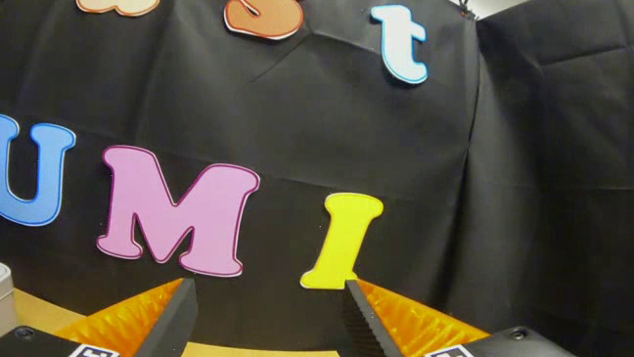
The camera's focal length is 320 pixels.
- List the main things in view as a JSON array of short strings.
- ["black sheet backdrop", "blue letter U", "pink letter M", "yellow letter I", "light blue letter t", "orange-brown letter s", "partly visible tan letter", "white object at the left edge", "light wooden-looking surface", "gripper fingers with orange pads"]
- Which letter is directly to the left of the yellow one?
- The pink M
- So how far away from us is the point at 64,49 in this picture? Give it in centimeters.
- 53.8 cm
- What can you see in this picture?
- Colourful cut-out letters are fixed to a black sheet, with your two orange-padded gripper fingers in front at the bottom of the view.
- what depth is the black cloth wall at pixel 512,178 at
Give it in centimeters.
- 77.4 cm
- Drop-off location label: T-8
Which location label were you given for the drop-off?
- The drop-off location label is T-8.
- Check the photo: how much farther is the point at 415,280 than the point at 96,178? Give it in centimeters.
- 20.8 cm
